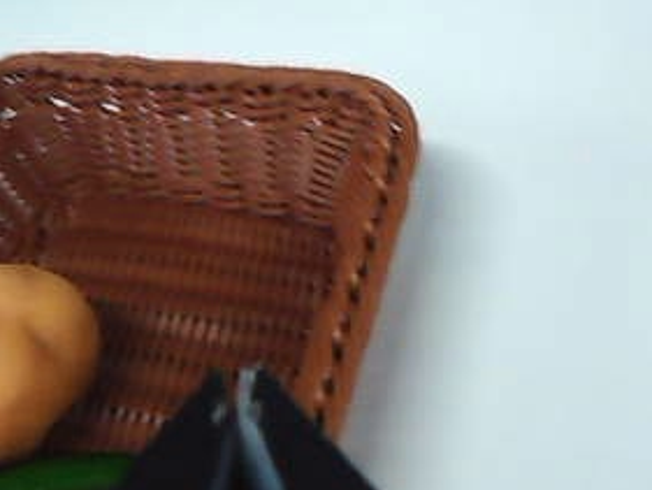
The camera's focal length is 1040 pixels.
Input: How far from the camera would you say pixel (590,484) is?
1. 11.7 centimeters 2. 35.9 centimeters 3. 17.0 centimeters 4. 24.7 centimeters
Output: 2.
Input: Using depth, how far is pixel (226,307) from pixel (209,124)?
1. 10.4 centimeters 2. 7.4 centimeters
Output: 2.
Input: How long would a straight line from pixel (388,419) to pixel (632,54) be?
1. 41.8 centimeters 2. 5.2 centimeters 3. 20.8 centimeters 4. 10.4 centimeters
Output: 3.
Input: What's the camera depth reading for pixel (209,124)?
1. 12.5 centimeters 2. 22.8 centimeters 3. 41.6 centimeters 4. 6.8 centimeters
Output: 3.
